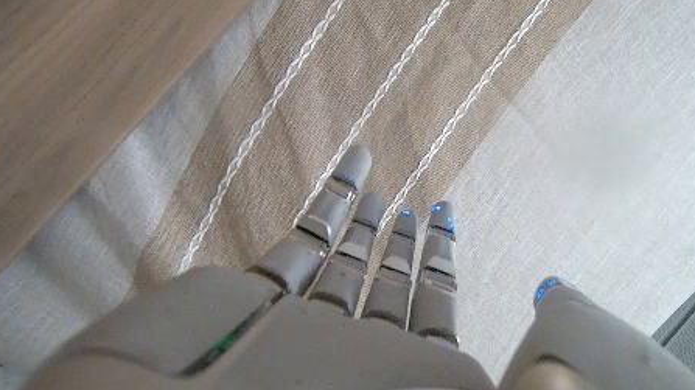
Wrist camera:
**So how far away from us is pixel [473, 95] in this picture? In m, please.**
0.522 metres

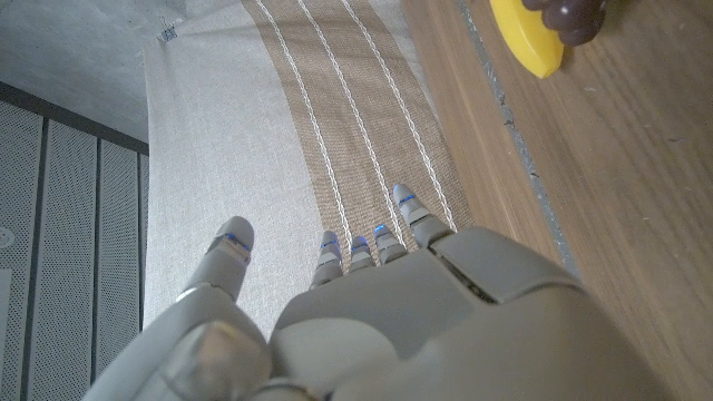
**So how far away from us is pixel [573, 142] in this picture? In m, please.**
0.194 metres

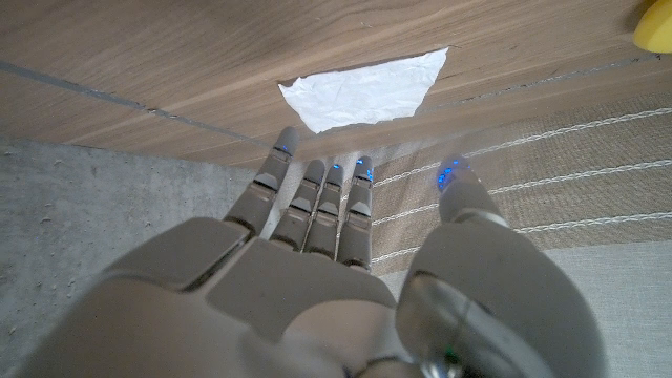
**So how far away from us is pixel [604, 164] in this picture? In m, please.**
0.553 metres

